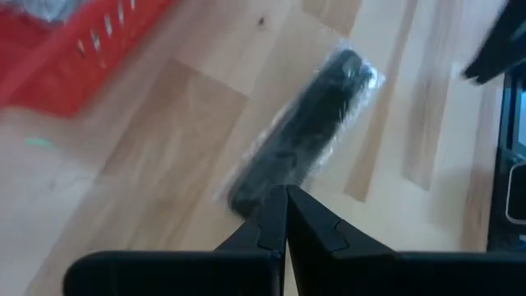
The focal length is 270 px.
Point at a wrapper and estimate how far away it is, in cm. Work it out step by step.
Pixel: (292, 148)
Endpoints: (276, 115), (328, 159)
Apparent span = sqrt((328 - 276)**2 + (159 - 115)**2) = 68 px
Actual span ~ 4.0 cm
Distance from the camera = focal length * actual span / apparent span = 270 * 4.0 / 68 = 15.9 cm
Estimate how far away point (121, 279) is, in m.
0.03
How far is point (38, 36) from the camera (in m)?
0.12
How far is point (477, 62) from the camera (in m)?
0.12
